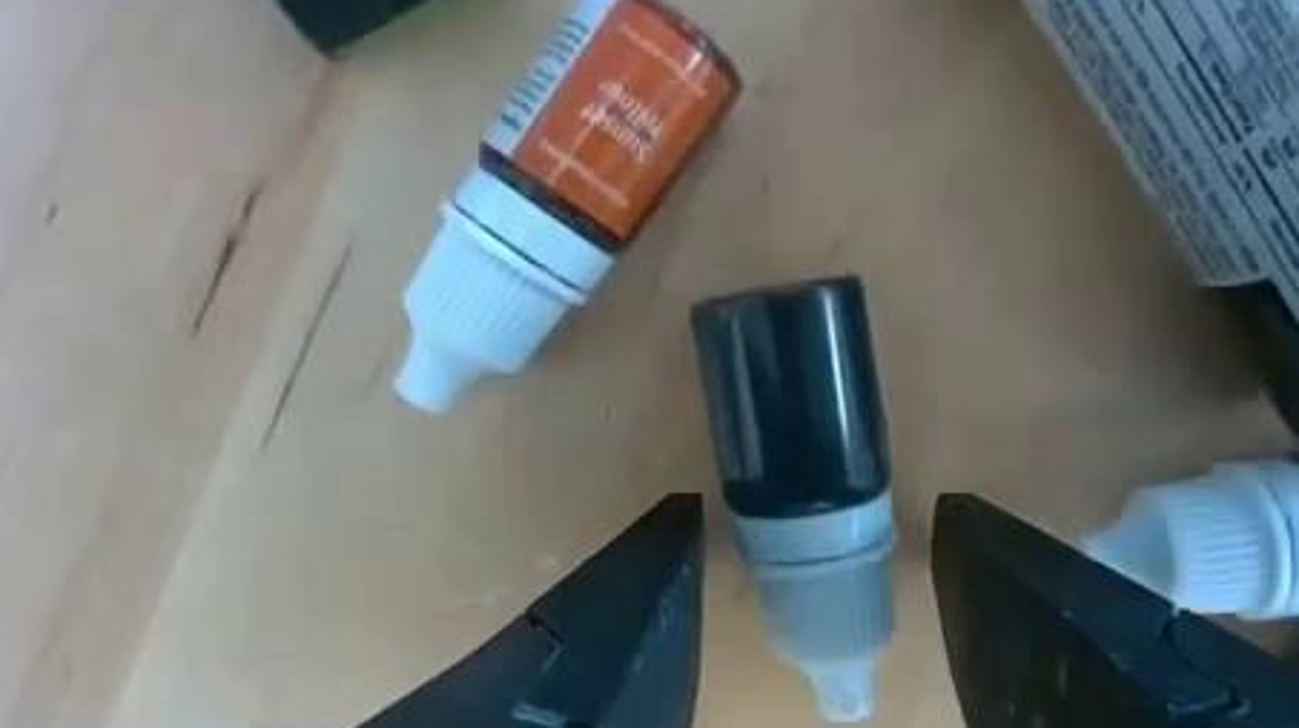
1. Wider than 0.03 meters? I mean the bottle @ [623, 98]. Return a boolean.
false
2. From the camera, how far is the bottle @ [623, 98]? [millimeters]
about 91 millimeters
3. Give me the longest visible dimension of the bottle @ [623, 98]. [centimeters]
about 4.8 centimeters
